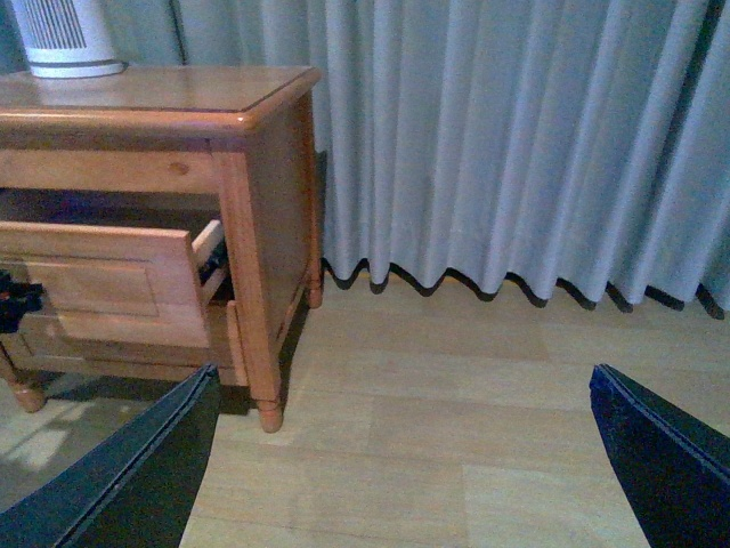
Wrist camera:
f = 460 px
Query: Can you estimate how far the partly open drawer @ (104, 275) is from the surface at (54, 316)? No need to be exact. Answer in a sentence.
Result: I'd say 11 centimetres.
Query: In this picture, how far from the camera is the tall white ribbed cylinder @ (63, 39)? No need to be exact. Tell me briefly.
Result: Around 67 centimetres.
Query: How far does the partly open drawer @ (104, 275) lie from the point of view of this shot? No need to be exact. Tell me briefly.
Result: 50 centimetres, roughly.
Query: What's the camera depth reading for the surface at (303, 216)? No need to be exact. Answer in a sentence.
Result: It's 85 centimetres away.
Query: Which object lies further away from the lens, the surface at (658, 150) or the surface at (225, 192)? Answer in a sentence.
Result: The surface at (658, 150) is farther.
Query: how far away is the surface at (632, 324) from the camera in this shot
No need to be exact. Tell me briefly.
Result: Estimated at 101 centimetres.
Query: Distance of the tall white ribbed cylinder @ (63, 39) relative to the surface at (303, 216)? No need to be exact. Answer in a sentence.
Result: That's roughly 45 centimetres.
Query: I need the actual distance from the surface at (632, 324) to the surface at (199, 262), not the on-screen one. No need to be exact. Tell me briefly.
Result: Close to 93 centimetres.
